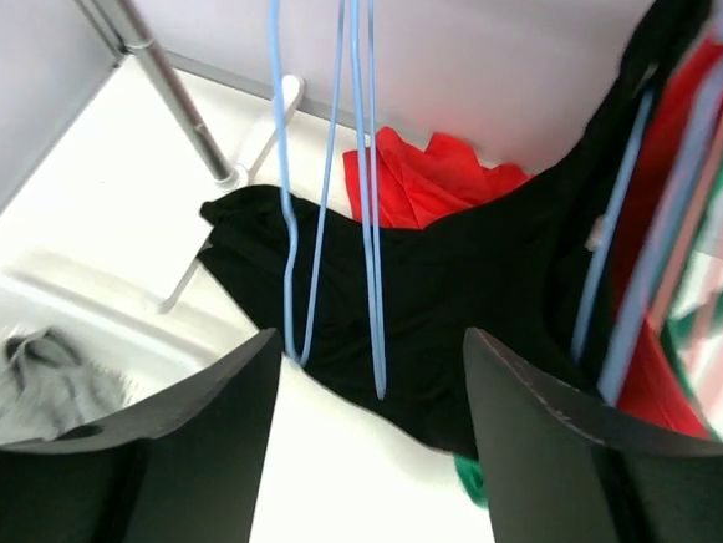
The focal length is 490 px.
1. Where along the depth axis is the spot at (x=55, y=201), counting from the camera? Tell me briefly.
Its depth is about 678 mm.
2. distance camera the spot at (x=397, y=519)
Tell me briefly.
Maybe 491 mm.
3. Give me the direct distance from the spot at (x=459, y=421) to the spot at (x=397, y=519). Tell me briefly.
Roughly 165 mm.
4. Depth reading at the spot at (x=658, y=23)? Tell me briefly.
295 mm or so.
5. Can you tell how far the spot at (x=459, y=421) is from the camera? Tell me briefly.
400 mm or so.
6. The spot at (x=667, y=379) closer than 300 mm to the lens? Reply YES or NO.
YES
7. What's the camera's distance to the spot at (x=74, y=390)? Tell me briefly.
529 mm from the camera.
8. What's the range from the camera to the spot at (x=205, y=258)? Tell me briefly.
That's 607 mm.
